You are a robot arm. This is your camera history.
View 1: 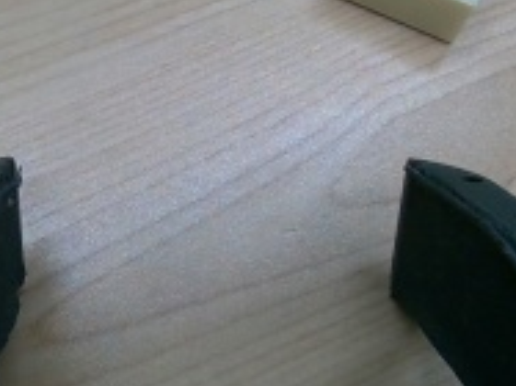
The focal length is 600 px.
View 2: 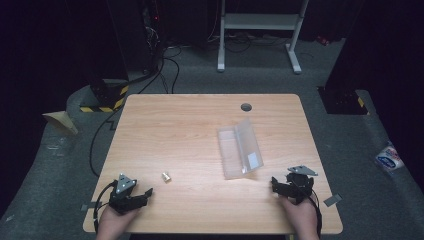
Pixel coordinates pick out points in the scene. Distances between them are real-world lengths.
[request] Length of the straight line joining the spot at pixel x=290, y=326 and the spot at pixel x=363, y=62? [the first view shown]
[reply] 2.4 in
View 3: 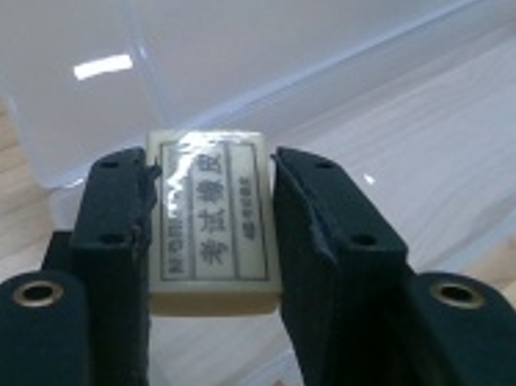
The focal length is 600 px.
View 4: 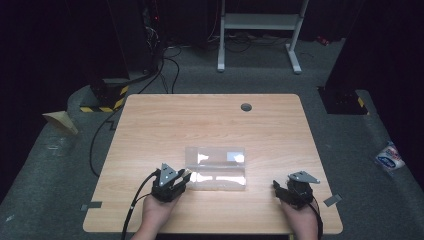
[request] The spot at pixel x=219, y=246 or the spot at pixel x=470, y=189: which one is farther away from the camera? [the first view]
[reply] The spot at pixel x=219, y=246
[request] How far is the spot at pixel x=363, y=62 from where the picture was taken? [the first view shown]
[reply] 5.4 in
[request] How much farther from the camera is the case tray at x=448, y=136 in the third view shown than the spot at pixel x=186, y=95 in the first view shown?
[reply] 3.6 in
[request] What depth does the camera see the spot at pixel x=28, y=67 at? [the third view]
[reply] 5.8 in
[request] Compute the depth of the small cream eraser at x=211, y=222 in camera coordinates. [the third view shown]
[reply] 3.8 in
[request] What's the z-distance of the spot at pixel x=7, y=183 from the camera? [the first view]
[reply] 3.2 in
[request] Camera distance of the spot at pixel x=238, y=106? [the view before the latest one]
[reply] 7.4 in
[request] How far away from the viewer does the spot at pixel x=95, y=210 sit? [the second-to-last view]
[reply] 3.2 in
